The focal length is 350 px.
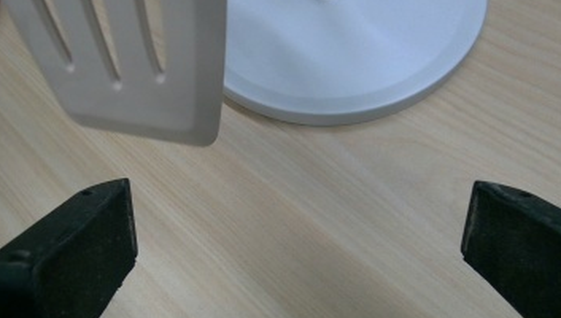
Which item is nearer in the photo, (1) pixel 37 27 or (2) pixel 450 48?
(1) pixel 37 27

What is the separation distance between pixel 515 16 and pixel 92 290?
0.933 ft

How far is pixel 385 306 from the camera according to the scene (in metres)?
0.171

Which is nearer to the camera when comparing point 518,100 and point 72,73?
point 72,73

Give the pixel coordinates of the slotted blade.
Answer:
(129, 61)

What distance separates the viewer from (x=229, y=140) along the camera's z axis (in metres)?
0.217

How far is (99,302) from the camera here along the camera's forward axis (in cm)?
7.5

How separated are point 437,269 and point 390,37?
0.143 m

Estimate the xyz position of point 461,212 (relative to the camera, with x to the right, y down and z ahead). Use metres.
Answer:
(0.097, 0.029, 0.187)

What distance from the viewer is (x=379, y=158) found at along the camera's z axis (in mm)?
204

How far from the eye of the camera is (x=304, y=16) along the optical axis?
0.239 meters

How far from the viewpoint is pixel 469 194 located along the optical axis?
19.1 cm

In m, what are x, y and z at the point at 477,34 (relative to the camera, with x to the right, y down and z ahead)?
(0.121, -0.077, 0.218)

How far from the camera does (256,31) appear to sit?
0.782 feet

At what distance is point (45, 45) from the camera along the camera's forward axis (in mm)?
113

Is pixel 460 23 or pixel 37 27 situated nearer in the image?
pixel 37 27

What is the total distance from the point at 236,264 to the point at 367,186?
0.085 meters

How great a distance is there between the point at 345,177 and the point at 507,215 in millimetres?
121
